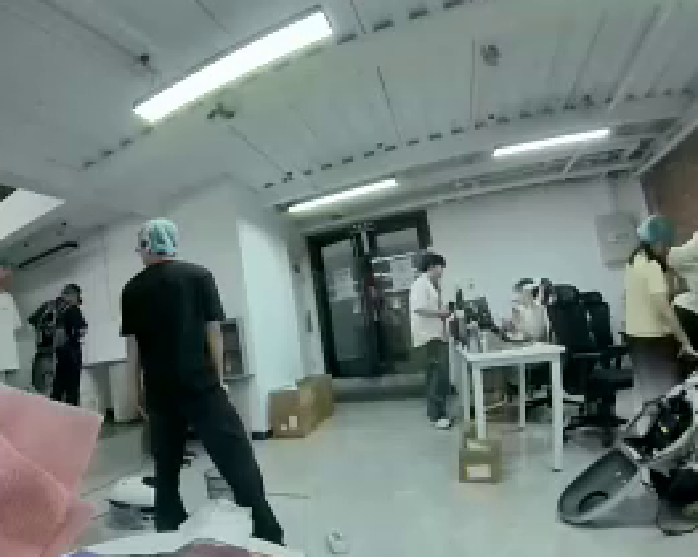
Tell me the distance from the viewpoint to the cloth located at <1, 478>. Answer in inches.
4.0
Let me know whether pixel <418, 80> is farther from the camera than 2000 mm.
Yes.
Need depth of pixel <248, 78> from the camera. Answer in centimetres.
282.8
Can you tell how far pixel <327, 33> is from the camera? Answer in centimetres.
203.2
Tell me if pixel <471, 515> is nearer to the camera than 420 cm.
Yes.
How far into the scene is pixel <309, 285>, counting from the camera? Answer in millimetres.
6185
